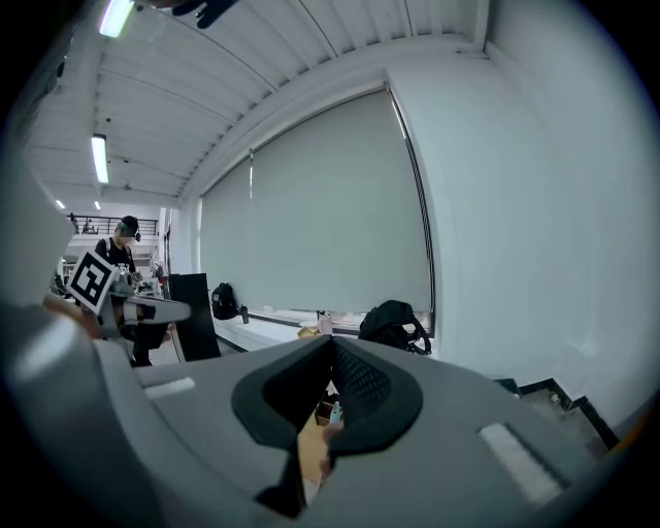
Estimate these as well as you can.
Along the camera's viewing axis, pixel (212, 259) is 2.20 m out.
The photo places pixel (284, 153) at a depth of 1.44 m.
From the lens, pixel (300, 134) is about 1.34 m away.
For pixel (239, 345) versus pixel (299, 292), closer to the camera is pixel (299, 292).
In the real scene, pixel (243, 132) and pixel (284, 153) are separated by 0.71 m, point to point.
